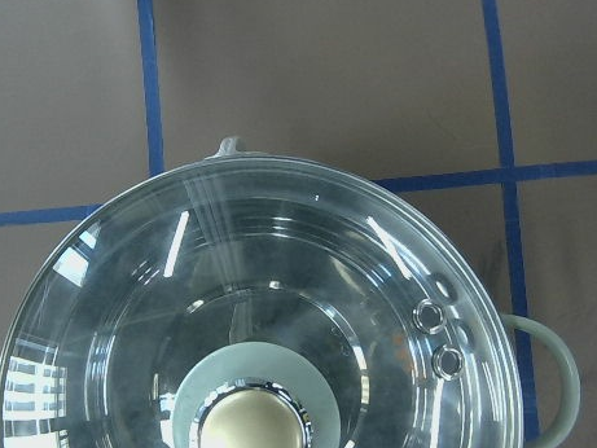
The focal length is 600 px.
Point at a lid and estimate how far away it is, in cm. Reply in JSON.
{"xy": [254, 351], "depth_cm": 23.9}
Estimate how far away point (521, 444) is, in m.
0.273
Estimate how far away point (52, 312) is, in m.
0.287
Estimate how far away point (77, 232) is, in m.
0.283
